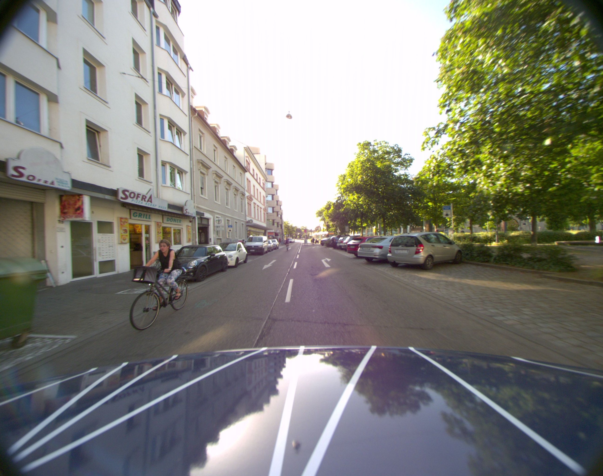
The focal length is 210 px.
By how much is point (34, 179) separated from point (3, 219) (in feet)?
11.1

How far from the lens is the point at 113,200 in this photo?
838cm

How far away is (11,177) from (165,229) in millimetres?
9707

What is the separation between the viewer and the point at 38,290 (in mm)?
3477

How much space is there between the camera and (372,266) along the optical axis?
11.6 meters

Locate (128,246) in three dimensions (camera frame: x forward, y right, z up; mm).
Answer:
(10320, -8492, -277)

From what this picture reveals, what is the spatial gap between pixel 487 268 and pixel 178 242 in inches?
683

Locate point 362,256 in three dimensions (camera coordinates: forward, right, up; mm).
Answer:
(11518, 3227, -881)

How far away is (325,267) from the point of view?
1221 centimetres

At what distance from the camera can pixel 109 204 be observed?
9.37m

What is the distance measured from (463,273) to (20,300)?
40.1 ft

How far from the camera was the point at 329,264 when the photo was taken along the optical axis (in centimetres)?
1337

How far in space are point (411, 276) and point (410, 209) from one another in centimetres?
1294

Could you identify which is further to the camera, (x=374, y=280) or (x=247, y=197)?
(x=247, y=197)

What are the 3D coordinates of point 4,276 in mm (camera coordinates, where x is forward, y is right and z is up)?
(3219, -4538, -547)

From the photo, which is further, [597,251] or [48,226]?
[597,251]

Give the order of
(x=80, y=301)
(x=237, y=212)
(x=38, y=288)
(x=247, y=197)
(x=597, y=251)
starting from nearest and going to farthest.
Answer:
(x=38, y=288)
(x=80, y=301)
(x=597, y=251)
(x=237, y=212)
(x=247, y=197)

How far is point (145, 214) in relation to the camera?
11.4 m

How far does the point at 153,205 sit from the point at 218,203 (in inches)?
434

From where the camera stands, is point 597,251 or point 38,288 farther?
point 597,251

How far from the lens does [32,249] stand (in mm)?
7008

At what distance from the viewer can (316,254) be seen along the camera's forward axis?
2092 centimetres

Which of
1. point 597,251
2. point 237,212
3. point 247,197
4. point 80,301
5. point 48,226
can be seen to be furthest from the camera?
point 247,197
